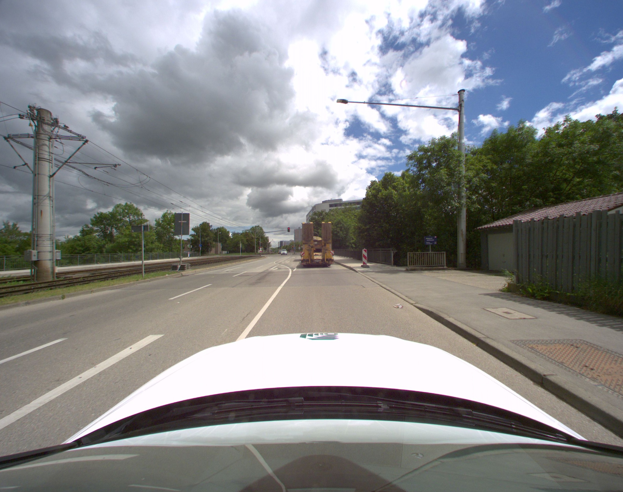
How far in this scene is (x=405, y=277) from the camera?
10893 mm

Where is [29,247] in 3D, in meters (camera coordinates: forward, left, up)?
(43.91, 53.91, -0.52)

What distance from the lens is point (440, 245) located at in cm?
1538

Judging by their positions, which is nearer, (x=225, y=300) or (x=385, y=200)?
(x=225, y=300)

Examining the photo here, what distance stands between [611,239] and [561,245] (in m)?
0.96

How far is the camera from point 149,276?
12.9 meters

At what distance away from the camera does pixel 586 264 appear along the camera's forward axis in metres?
4.89

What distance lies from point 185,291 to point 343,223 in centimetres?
4669

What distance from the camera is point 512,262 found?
6.80m

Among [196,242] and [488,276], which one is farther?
[196,242]

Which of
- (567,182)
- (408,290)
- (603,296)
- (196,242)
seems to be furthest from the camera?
(196,242)

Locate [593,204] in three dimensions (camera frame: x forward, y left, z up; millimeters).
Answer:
(9844, -11738, 1670)

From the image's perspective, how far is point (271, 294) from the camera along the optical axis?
25.4 ft

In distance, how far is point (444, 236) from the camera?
597 inches

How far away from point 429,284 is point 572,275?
12.8ft

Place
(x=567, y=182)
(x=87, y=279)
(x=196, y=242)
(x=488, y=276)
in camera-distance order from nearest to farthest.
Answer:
1. (x=488, y=276)
2. (x=87, y=279)
3. (x=567, y=182)
4. (x=196, y=242)

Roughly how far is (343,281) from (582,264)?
23.3ft

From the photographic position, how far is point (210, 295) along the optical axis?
7.88m

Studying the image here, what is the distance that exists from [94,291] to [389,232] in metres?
21.5

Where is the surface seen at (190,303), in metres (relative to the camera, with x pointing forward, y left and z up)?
(6.72, 3.62, -1.66)

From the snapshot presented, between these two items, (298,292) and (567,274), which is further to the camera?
(298,292)

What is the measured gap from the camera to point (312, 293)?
785 cm

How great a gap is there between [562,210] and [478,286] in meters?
7.65
